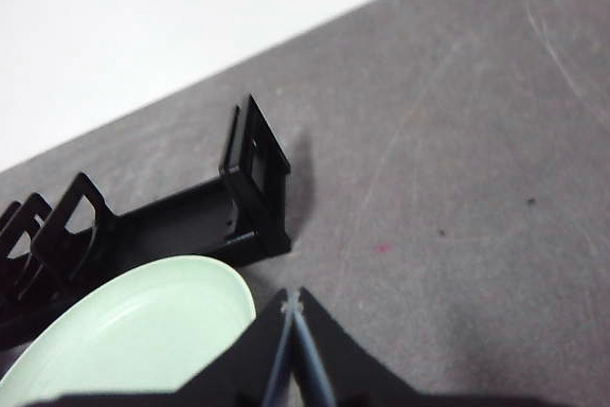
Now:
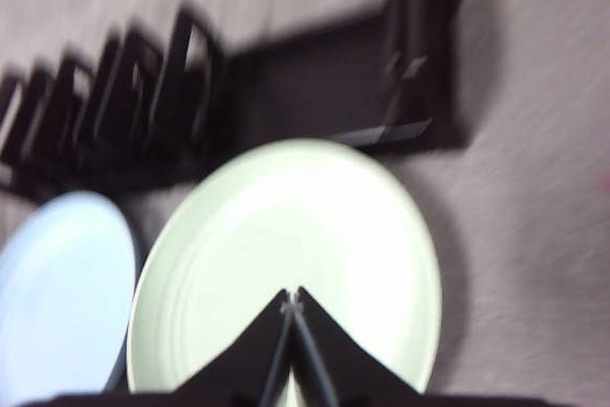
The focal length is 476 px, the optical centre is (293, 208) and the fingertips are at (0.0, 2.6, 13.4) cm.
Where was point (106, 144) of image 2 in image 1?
out of view
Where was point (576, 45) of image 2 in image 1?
[356, 182]
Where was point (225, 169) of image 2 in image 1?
[100, 285]
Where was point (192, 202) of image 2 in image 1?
[68, 313]
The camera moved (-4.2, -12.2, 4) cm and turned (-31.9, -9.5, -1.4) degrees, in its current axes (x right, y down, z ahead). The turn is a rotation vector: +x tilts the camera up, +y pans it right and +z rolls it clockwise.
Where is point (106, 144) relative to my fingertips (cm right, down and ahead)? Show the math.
In image 1: out of view, so can't triangulate
Depth by eye ≈ 33.2 cm
Right of the camera = (x - centre x) * depth / focal length = (106 - 293) * 33.2 / 476 = -13.0 cm
Down from the camera = (y - centre y) * depth / focal length = (144 - 208) * 33.2 / 476 = -4.5 cm
From the fingertips = (right, down, depth) - fingertips = (-13.0, -4.5, 33.2) - (0.0, 2.6, 13.4) = (-13.0, -7.1, 19.8) cm
Between the fingers? no
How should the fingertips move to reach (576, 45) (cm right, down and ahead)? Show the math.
In image 1: (356, 182)
Lens distortion: small
Without the rotation = (356, 182) rotated by (31.9, 9.5, 1.4) degrees = (470, -131)
Shift in y = -131 - 45 = -176 px
Pixels from centre = -131 - 208 = -339 px
Depth = (focal length * move down - pixels from centre * move ahead) / shift = (476 * (-12.2) - (-339) * 4) / (-176) = (-5807.2 - (-1356)) / (-176) = -4451.2 / (-176) = 25.3 cm
Right of the camera = (x - centre x) * depth / focal length = (576 - 293) * 25.3 / 476 = 15.0 cm
Down from the camera = (y - centre y) * depth / focal length = (45 - 208) * 25.3 / 476 = -8.7 cm
From the fingertips = (right, down, depth) - fingertips = (15.0, -8.7, 25.3) - (0.0, 2.6, 13.4) = (15.0, -11.3, 11.9) cm
Between the fingers? no
